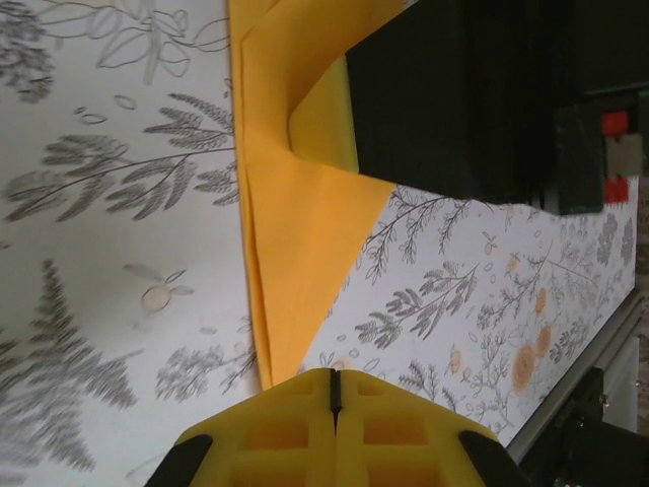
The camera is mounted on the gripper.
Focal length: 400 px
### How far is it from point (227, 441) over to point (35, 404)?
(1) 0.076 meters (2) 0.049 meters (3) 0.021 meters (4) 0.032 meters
1

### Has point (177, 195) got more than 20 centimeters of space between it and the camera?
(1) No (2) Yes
1

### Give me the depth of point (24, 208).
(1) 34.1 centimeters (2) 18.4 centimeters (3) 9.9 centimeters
3

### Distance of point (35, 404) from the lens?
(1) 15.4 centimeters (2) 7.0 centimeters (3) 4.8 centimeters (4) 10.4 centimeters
4

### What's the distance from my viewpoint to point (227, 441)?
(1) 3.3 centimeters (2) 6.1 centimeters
2

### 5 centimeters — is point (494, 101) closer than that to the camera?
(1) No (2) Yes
1

